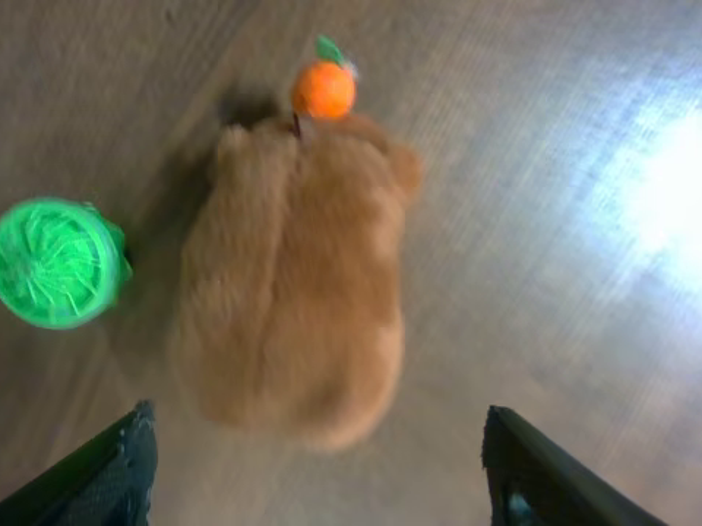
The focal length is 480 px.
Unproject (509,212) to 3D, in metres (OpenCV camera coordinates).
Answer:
(0.067, -0.021, 0.208)

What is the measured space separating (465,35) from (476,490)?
0.199 meters

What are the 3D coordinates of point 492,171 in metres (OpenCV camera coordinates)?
(0.059, -0.039, 0.205)

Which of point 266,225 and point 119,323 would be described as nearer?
point 266,225

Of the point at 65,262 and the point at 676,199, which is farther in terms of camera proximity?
the point at 676,199

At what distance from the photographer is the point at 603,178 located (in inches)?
8.18

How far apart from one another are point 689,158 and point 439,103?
0.347 feet

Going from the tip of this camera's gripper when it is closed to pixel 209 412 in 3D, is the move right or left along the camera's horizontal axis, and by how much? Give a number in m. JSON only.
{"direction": "left", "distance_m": 0.031}

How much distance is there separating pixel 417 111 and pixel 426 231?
0.050 m

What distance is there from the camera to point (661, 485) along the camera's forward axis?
0.225 meters

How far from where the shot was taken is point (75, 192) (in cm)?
19.9

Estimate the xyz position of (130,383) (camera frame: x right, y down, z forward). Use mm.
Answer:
(-102, 56, 210)

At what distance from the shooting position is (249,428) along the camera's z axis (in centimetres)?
13.0

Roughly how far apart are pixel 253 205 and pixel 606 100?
159mm

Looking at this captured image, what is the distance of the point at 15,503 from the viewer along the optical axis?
5.6 centimetres

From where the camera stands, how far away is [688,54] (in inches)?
7.99

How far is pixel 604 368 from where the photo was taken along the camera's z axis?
21.8 centimetres

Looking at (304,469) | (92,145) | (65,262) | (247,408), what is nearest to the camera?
(247,408)

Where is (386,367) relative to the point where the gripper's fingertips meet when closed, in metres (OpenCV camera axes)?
(0.019, -0.004, 0.044)

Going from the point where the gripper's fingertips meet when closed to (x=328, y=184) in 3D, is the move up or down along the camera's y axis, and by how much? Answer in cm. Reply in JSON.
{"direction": "up", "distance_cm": 5.7}

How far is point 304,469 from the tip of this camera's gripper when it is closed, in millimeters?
139

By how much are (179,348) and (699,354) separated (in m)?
0.218

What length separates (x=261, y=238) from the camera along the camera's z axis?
12.5cm

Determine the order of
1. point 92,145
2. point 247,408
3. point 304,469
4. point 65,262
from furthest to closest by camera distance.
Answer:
point 304,469, point 92,145, point 65,262, point 247,408

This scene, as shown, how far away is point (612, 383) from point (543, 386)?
0.030 metres

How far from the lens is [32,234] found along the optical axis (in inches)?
6.92
